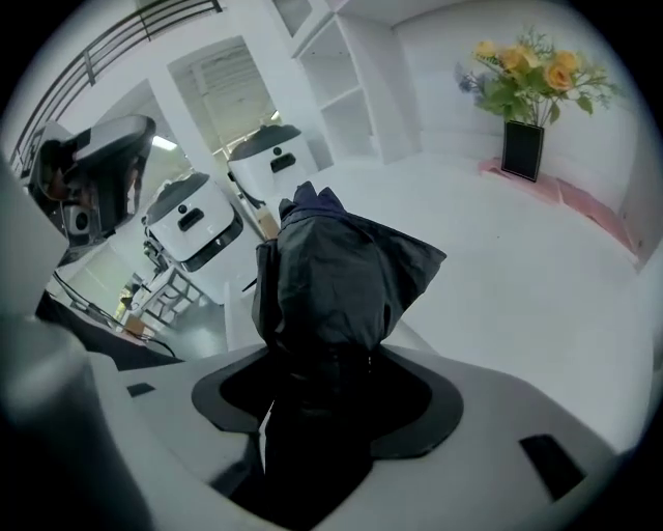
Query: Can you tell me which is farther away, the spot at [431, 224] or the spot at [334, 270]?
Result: The spot at [431, 224].
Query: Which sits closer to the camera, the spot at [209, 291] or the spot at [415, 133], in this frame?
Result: The spot at [415, 133].
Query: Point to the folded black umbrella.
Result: [337, 280]
